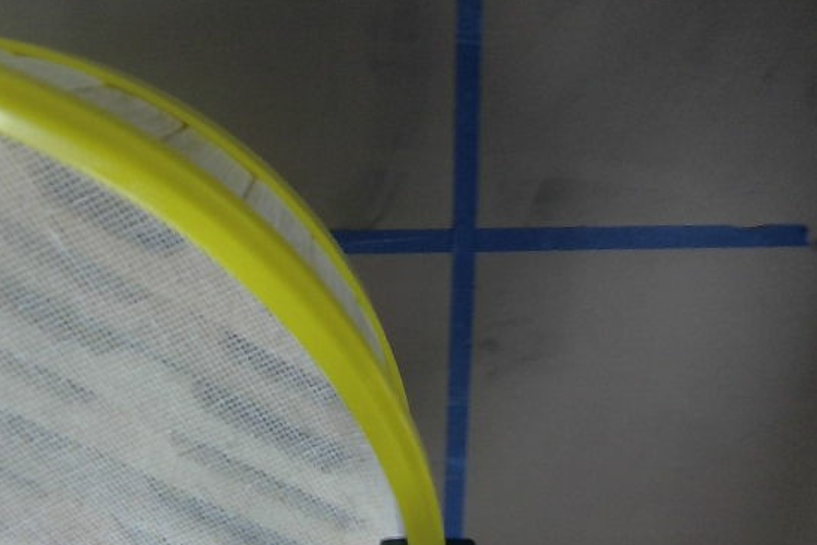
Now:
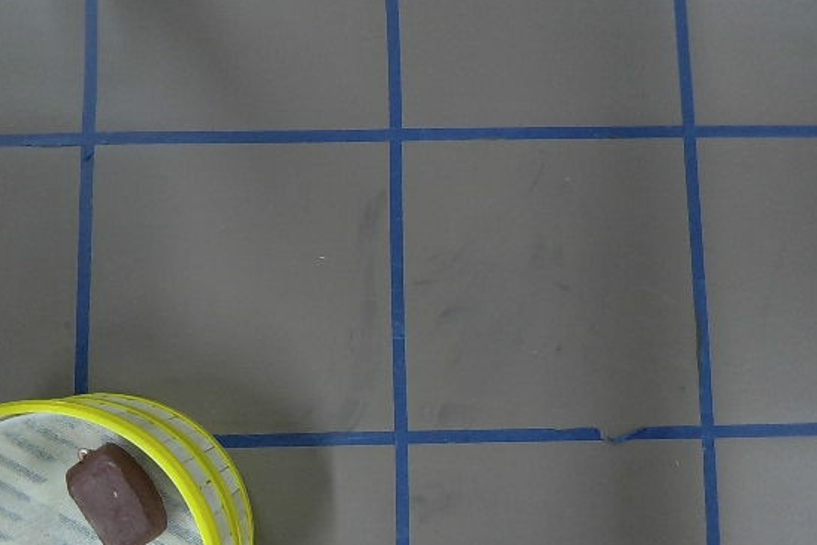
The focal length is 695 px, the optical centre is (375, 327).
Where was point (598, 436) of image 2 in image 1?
[802, 240]
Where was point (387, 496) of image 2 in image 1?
[434, 340]
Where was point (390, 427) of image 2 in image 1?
[445, 221]
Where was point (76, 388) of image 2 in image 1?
out of view
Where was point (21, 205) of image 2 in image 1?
out of view
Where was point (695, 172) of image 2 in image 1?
out of view
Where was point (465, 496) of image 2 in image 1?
[566, 339]
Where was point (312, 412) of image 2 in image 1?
[300, 193]
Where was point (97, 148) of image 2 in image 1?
out of view
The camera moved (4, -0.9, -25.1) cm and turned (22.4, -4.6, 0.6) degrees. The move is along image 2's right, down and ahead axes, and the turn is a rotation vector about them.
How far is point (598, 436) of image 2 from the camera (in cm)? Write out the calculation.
Same point in image 1: (802, 240)
Lens distortion: small
Corrected for the turn = (802, 240) rotated by (-22.4, 4.6, -0.6) degrees = (897, 514)
Shift in x = 897 - 598 = 299 px
Pixels from centre = 897 - 375 = 522 px
Depth = (focal length × move right - pixels from centre × move ahead) / shift = (695 × 4 - 522 × (-25.1)) / 299 = (2780 - (-13102.2)) / 299 = 15882.2 / 299 = 53.1 cm
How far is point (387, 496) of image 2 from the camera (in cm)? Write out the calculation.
Same point in image 1: (434, 340)
Lens distortion: small
Corrected for the turn = (434, 340) rotated by (-22.4, 4.6, -0.6) degrees = (501, 630)
Shift in y = 630 - 496 = 134 px
Pixels from centre = 630 - 327 = 303 px
Depth = (focal length × move down - pixels from centre × move ahead) / shift = (695 × (-0.9) - 303 × (-25.1)) / 134 = (-625.5 - (-7605.3)) / 134 = 6979.8 / 134 = 52.1 cm
